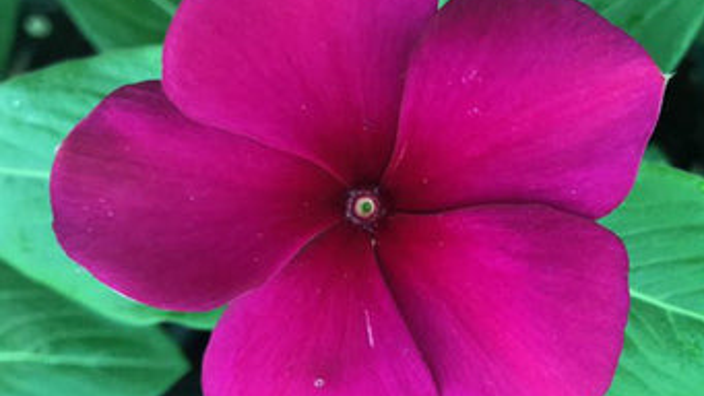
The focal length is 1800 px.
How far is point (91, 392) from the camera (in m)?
0.179
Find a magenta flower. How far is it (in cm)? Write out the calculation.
Pixel: (370, 199)
Endpoints: (164, 62), (618, 355)
Size in the image = √((618 − 164)² + (355 − 62)²) = 540 px
True size ≈ 3.9 cm
Depth = focal length × true size / size in the image = 1800 × 3.9 / 540 = 13.0 cm
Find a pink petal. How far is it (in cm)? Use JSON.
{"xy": [304, 34], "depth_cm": 12.8}
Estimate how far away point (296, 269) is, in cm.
13.6
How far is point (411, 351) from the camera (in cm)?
13.5
